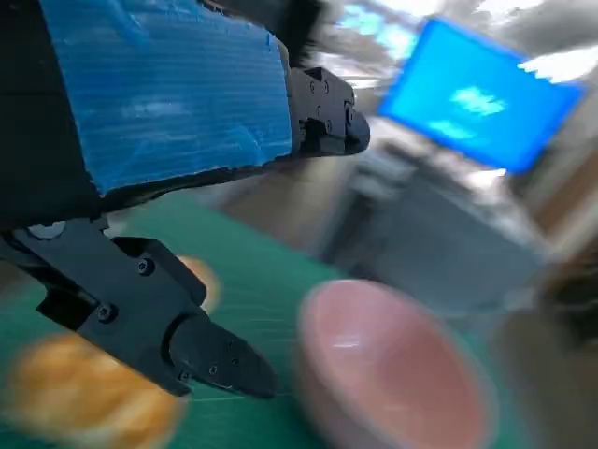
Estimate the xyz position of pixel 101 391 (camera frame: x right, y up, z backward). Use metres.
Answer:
(-0.138, -0.116, -0.255)

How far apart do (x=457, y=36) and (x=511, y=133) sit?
376mm

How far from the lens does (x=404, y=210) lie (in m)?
1.172

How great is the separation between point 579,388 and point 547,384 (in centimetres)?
31.2

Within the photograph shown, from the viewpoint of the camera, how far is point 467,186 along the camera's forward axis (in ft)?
4.251

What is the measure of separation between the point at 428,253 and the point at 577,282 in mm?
2614

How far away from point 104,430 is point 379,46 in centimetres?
232.0

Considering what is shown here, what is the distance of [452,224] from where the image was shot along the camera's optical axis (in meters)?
1.122

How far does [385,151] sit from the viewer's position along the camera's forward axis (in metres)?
1.329

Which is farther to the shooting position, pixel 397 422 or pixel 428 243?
pixel 428 243

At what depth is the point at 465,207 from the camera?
1095 millimetres

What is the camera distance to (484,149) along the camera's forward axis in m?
1.267

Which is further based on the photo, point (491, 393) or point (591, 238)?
point (591, 238)

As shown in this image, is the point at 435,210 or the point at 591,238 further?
the point at 591,238

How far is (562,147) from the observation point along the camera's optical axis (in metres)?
3.982

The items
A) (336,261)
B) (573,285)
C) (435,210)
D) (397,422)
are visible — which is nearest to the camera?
(397,422)

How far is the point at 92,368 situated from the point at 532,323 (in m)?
2.981

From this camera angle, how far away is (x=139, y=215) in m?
0.506

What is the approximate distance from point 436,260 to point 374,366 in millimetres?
817

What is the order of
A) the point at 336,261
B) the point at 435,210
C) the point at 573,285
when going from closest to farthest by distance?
the point at 435,210, the point at 336,261, the point at 573,285

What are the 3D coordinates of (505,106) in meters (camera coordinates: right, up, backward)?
(0.686, 0.399, -1.203)

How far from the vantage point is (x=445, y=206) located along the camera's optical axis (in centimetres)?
111.7

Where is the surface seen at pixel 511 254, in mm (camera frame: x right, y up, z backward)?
(631, -83, -1074)
